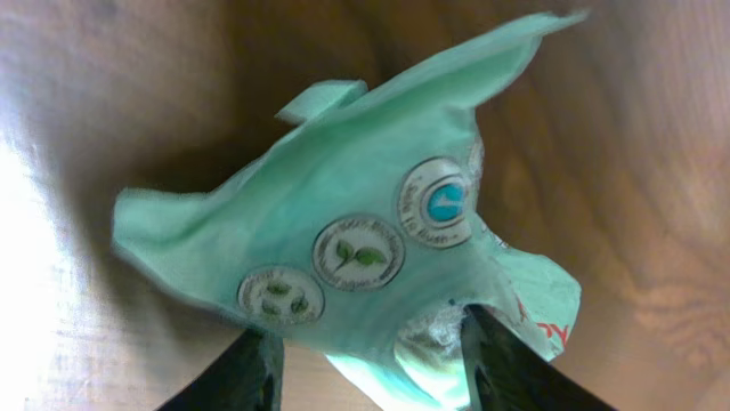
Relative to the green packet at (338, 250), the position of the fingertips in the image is lower.
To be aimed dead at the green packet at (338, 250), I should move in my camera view up.
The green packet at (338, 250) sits 0.074 m from the camera.
